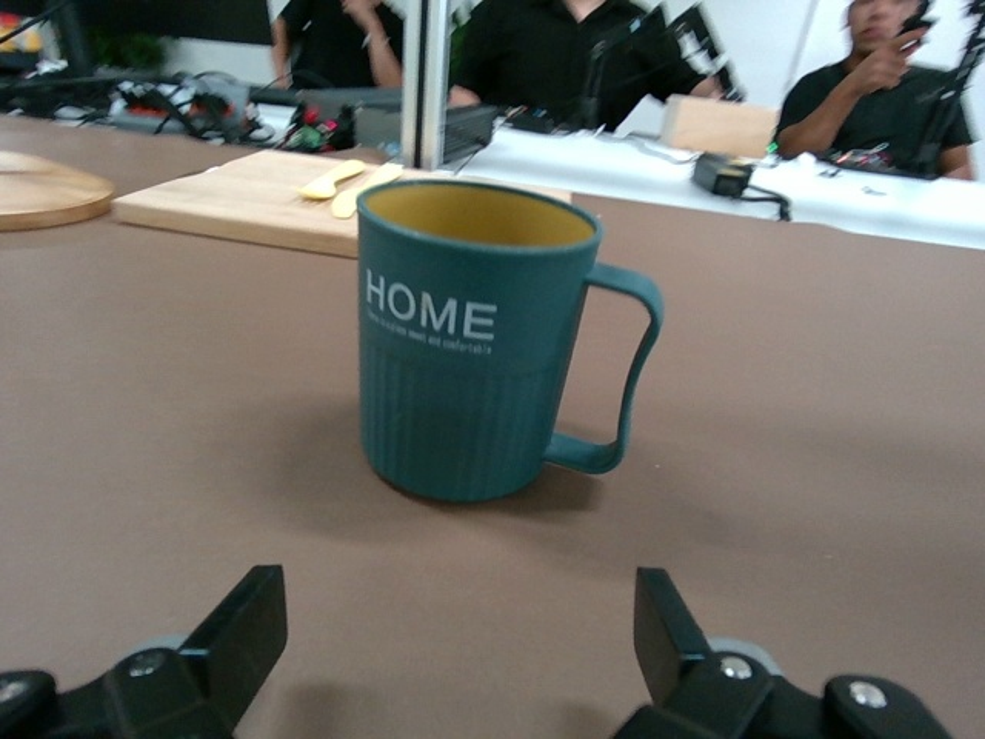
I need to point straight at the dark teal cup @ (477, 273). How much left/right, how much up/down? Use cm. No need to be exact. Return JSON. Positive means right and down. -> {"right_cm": 0, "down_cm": -9}
